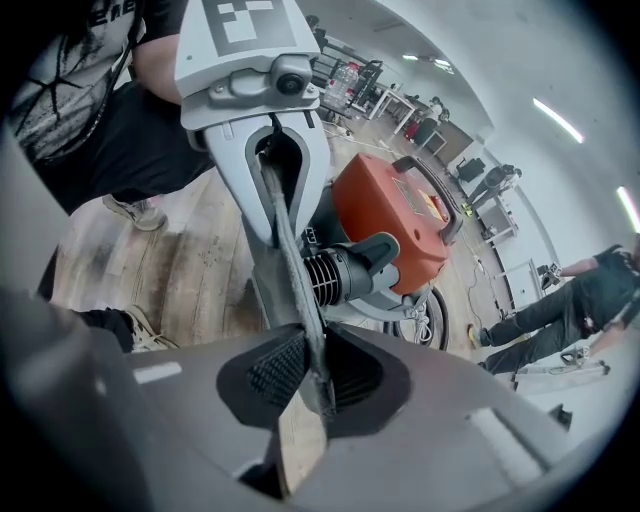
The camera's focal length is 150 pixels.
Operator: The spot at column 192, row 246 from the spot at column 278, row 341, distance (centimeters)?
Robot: 55.8 cm.
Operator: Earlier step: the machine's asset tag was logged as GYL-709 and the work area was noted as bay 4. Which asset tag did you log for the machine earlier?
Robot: GYL-709
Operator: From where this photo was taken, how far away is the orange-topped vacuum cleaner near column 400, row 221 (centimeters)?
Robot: 14.3 cm.
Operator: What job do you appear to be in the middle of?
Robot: Grippers seem to be handling a thin grey strip of material beside a machine on the floor.
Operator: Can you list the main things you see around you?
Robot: Grippers, grey strip, orange machine, people, tables, ceiling lights
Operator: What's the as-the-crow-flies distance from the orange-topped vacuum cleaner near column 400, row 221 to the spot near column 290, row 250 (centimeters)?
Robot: 11.4 cm.
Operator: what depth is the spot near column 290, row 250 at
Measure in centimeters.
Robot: 10.3 cm.
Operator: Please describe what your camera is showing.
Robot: A fisheye view of a bright room with a wooden-look floor shows a thin grey strip held at the gripper jaws, an orange and grey machine behind it, and several people around.
